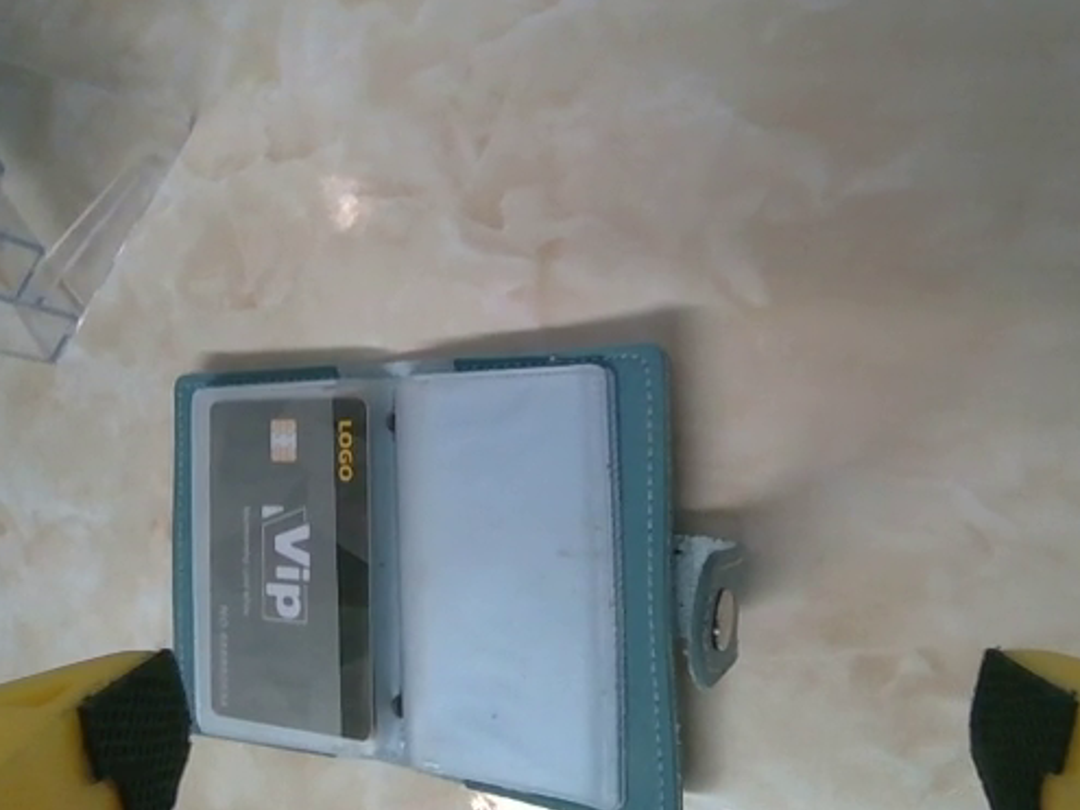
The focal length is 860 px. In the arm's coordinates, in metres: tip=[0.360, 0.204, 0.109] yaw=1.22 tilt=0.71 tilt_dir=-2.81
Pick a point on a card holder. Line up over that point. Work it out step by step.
Card holder: at (642, 588)
Where the gripper would land: (799, 570)
Error right in the image ~ -0.029 m
Error up in the image ~ -0.003 m
Image right, in the arm's axes = (cos(yaw), sin(yaw)) = (cos(1.22), sin(1.22)) = (0.344, 0.939)
Image up, in the arm's axes = (-sin(yaw), cos(yaw)) = (-0.939, 0.344)
Move = error right * image right + error up * image up = -0.029 * (0.344, 0.939) + (-0.003) * (-0.939, 0.344) = (-0.007, -0.028) m
New position = tip + move = (0.360, 0.204) + (-0.007, -0.028) = (0.353, 0.176) m
Length of the move = sqrt((-0.007)**2 + (-0.028)**2) = 0.029 m
Already lined up (within 0.02 m)? 0.029 >= 0.02, so no
